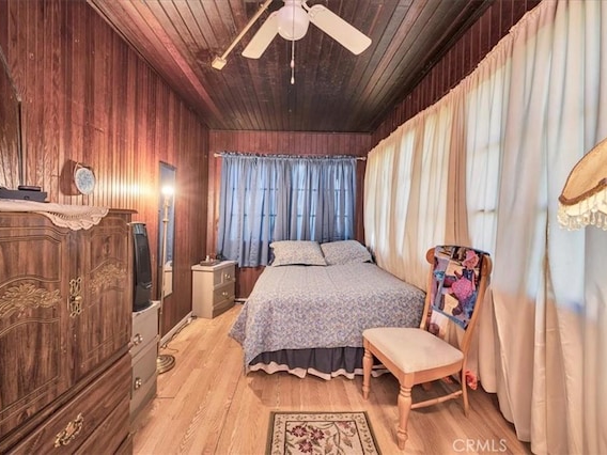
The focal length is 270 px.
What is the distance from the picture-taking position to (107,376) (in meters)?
1.19

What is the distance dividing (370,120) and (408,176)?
1.36m

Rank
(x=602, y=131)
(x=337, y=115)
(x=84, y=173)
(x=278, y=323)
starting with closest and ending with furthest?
(x=602, y=131) → (x=84, y=173) → (x=278, y=323) → (x=337, y=115)

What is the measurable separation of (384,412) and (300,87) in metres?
2.93

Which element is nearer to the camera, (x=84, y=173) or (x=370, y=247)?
(x=84, y=173)

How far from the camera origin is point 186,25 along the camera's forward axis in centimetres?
194

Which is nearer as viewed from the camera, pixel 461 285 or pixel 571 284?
pixel 571 284

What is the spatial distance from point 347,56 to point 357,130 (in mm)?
1947

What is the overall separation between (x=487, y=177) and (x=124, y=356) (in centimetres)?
229

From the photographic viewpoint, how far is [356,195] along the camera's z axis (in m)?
4.26

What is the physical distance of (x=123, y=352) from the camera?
1323 millimetres

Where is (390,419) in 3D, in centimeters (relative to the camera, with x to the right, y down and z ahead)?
(57, 124, 172)

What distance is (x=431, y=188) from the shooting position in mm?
2261

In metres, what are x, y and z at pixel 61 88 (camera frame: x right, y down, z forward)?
(-1.39, -0.80, 1.58)

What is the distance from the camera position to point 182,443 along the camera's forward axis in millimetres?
1558

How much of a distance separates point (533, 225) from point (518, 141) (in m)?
0.46

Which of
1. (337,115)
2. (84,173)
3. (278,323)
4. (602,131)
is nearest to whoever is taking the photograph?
(602,131)

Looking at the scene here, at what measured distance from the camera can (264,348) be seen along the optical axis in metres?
2.10

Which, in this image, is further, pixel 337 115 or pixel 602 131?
pixel 337 115

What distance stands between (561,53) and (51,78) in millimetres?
2591

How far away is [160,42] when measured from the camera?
215 centimetres

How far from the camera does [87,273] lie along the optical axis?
1082 mm

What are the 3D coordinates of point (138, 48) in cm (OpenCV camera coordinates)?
(-136, -148, 225)
